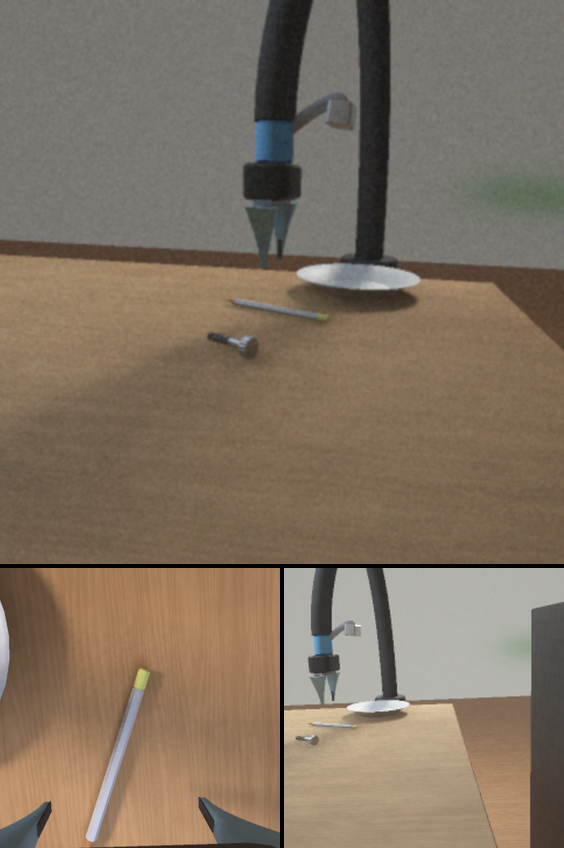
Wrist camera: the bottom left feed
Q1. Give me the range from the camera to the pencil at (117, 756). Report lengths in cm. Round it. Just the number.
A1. 20

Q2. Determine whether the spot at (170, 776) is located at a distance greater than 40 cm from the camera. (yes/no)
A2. No.

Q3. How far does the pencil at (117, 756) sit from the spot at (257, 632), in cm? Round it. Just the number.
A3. 12

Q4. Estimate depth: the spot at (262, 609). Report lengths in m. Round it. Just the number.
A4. 0.20

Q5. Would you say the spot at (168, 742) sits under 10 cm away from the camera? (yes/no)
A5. No.

